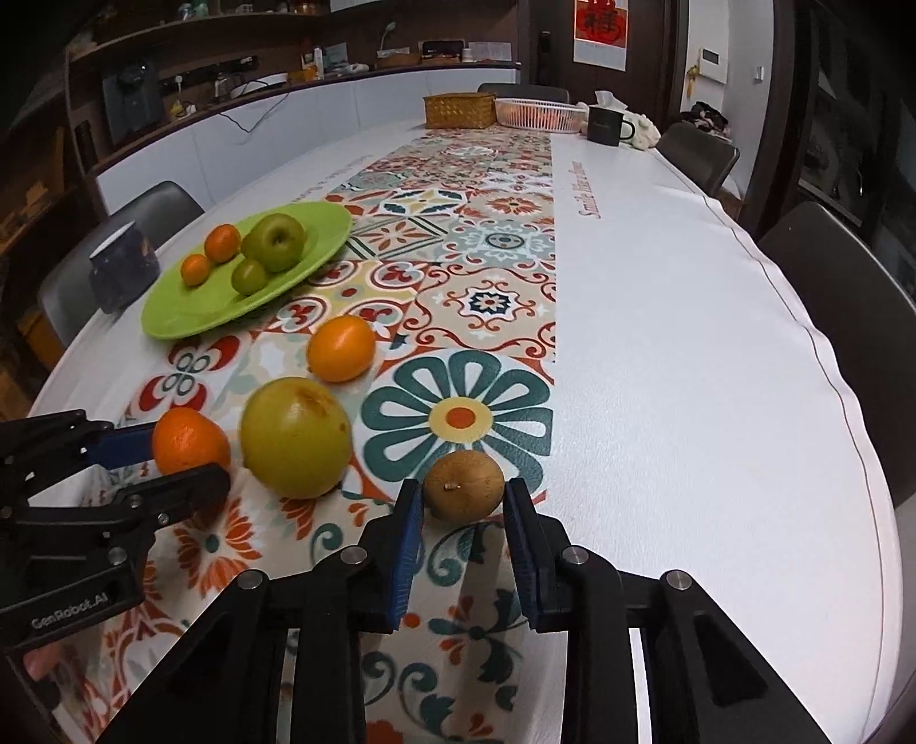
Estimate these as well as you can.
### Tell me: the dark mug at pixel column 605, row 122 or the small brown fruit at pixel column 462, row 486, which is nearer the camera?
the small brown fruit

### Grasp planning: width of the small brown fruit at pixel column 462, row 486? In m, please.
0.027 metres

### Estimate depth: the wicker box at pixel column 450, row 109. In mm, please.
665 millimetres

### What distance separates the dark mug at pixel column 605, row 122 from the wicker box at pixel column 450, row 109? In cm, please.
37.9 centimetres

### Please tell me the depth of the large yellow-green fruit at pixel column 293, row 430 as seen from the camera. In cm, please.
11.3 centimetres

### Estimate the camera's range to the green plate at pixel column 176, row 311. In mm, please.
226 millimetres

